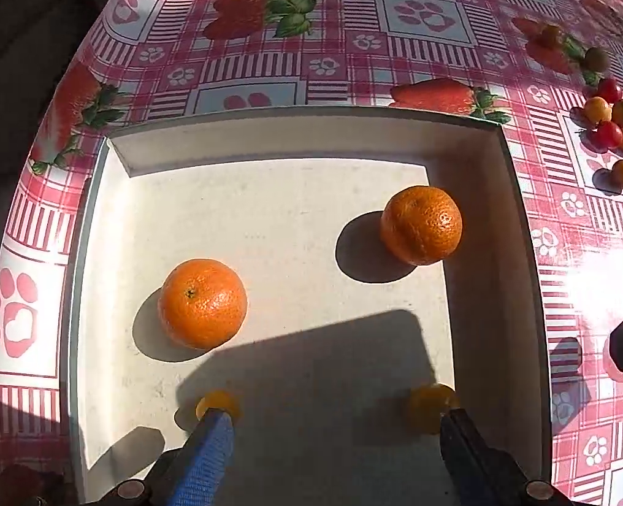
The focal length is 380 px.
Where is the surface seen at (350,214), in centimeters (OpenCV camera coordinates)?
(2.0, -2.0, 19.6)

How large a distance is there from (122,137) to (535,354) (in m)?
0.23

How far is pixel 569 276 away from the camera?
7.27 inches

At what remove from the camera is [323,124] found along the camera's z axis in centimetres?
18.9

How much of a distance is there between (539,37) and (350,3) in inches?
6.56

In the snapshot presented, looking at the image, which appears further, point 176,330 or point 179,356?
point 179,356

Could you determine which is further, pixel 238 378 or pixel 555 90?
pixel 555 90

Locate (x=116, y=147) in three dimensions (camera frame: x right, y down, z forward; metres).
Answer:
(-0.109, -0.063, 0.188)

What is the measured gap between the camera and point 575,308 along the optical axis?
17.9cm

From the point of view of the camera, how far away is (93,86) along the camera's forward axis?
216mm

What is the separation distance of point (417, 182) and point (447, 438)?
0.14 metres

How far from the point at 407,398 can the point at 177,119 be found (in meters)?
0.18

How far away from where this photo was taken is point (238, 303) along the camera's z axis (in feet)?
0.52

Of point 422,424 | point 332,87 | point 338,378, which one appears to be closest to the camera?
point 422,424

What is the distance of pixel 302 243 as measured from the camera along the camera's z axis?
0.19m

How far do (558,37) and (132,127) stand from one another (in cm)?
33.2

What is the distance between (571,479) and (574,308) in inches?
3.95

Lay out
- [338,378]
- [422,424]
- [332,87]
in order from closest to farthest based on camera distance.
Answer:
1. [422,424]
2. [338,378]
3. [332,87]

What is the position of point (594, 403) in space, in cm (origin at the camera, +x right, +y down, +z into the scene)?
(16.3, 8.0, 15.9)

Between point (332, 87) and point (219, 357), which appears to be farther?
point (332, 87)

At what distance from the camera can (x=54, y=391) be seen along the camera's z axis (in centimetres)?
16.2

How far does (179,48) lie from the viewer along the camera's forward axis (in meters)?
0.25

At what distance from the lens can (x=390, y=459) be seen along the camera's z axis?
15.4 centimetres
